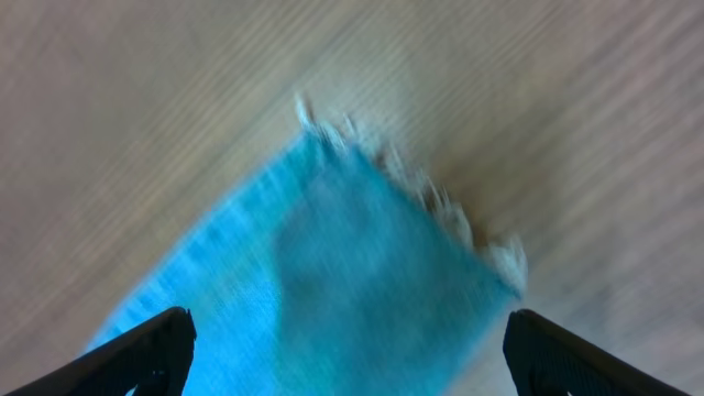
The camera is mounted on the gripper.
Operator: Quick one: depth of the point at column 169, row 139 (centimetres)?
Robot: Approximately 18.8 centimetres
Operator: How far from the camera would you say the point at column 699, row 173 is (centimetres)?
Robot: Approximately 14.9 centimetres
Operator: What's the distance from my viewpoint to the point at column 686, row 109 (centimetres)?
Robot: Approximately 14.8 centimetres
